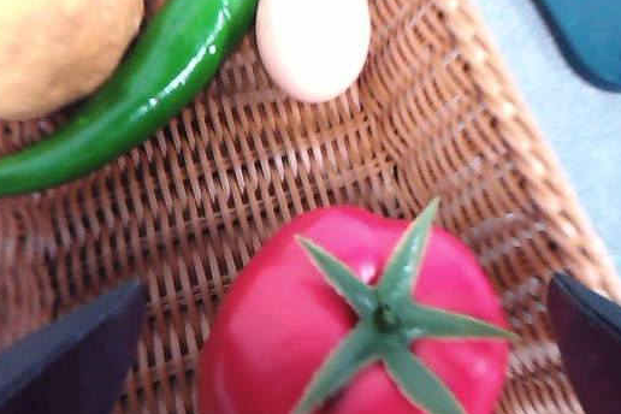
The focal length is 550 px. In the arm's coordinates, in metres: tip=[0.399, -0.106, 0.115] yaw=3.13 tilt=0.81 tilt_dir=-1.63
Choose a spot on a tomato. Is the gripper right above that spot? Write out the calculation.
Tomato: pixel (358, 347)
Going straight down, the gripper lands at: (351, 298)
Gap right in the image ≈ 0.001 m
Gap up in the image ≈ -0.011 m
Image right, in the arm's axes = (cos(yaw), sin(yaw)) = (cos(3.13), sin(3.13)) = (-1.000, 0.012)
Image up, in the arm's axes = (-sin(yaw), cos(yaw)) = (-0.012, -1.000)
Move = gap right × image right + gap up × image up = 0.001 × (-1.000, 0.012) + (-0.011) × (-0.012, -1.000) = (-0.001, 0.011) m
New position = tip + move = (0.399, -0.106) + (-0.001, 0.011) = (0.398, -0.095) m
Distance to move = √((-0.001)² + 0.011²) = 0.011 m
Lined up (within 0.02 m)? 0.011 < 0.02, so yes
